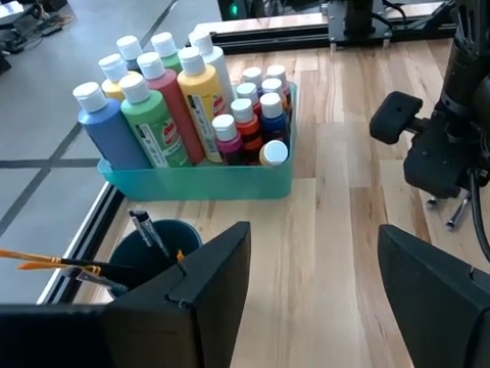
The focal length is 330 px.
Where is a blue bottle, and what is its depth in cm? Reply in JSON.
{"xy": [102, 119], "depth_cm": 36.9}
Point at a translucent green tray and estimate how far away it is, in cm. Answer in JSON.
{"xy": [206, 182], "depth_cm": 42.2}
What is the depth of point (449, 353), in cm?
6.9
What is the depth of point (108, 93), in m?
0.40
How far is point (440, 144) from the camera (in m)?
0.31
